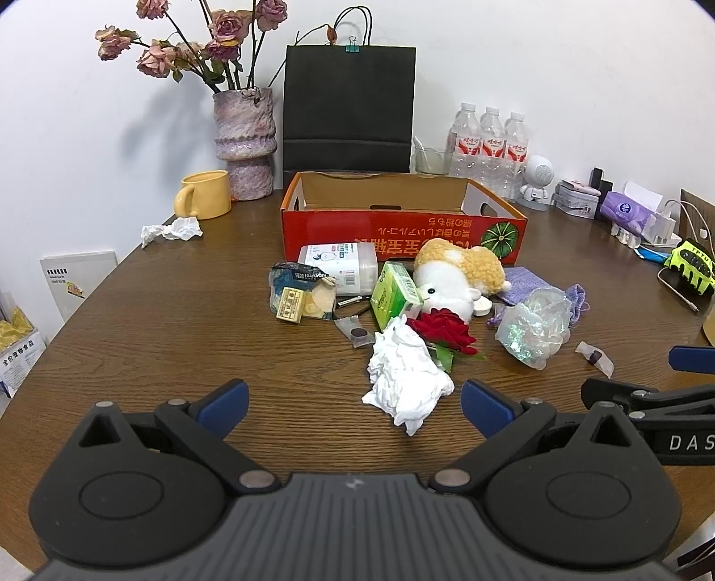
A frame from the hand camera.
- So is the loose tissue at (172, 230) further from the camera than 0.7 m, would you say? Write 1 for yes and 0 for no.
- 0
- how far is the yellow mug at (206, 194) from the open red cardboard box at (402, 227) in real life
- about 0.379 m
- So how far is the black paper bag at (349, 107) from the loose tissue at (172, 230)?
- about 0.399 m
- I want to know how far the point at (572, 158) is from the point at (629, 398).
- about 0.872 m
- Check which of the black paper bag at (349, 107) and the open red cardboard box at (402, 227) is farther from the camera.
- the black paper bag
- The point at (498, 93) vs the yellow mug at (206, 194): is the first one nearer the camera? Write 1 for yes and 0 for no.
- 0
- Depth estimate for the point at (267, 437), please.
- about 0.216 m
